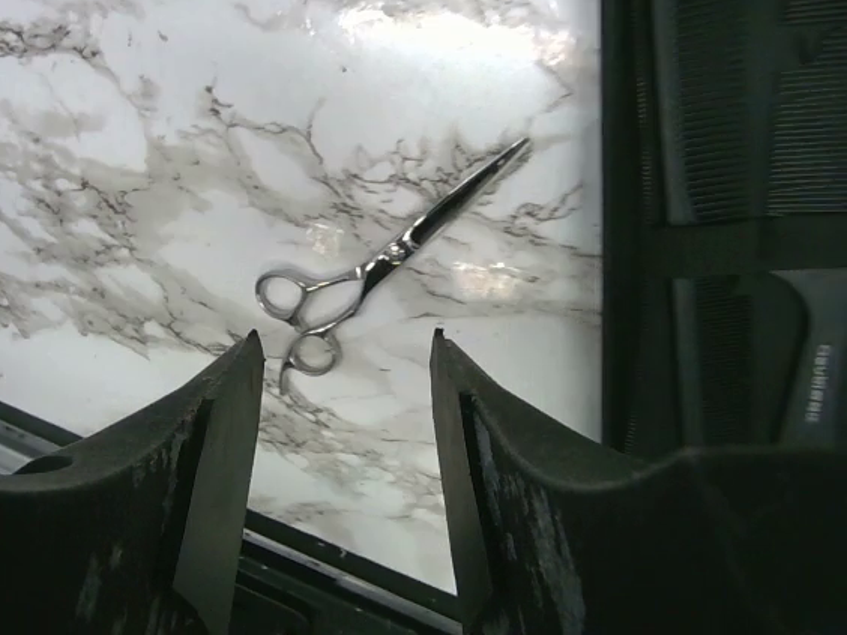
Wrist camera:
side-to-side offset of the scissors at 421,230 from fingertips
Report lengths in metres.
right by 0.029
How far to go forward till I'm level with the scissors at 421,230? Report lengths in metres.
0.100
